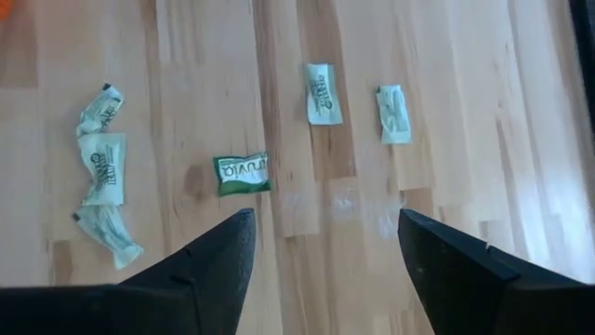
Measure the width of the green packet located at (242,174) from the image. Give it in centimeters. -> Close to 5 centimeters.
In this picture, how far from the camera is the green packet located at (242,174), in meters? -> Approximately 0.27 meters.
